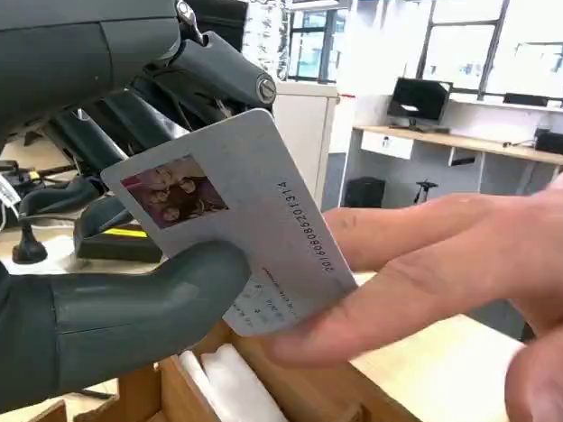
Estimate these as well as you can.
**Question:** Let me know whether the spot at pixel (536, 182) is farther from the camera than 4000 mm. Write 1 for yes and 0 for no.
**Answer:** 0

**Question:** what depth is the spot at pixel (115, 255) at
**Answer:** 476 mm.

**Question:** What's the depth to the spot at pixel (205, 359)?
**Answer:** 213 mm.

**Question:** Tell me whether the spot at pixel (543, 178) is closer to the camera than the spot at pixel (63, 267). Write 1 for yes and 0 for no.
**Answer:** 0

**Question:** Tell me the distance from the viewpoint to the spot at pixel (101, 258).
**Answer:** 468 mm.

